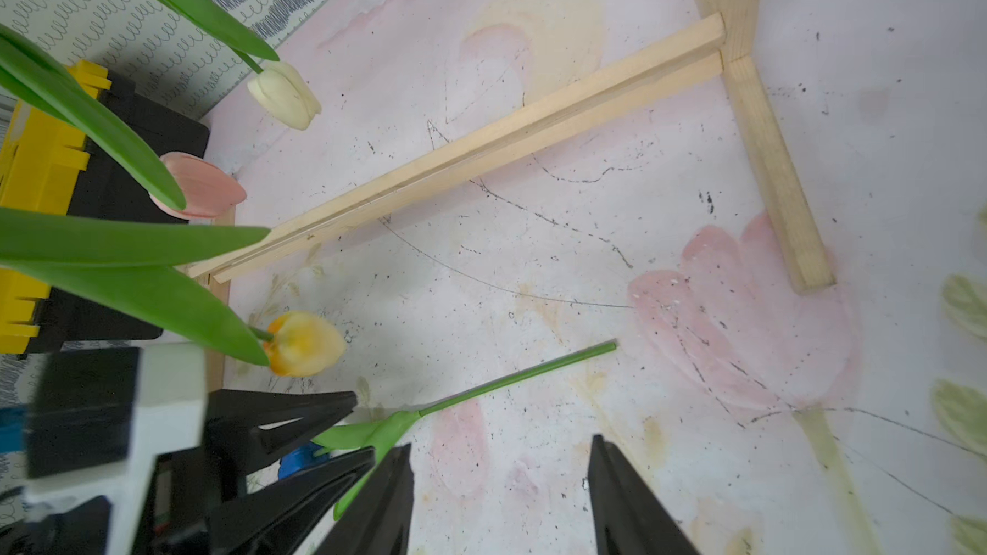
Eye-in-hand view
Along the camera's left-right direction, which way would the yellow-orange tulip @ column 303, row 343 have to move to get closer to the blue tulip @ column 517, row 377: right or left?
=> Right.
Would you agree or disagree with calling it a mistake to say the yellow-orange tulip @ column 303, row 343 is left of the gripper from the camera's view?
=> Disagree.
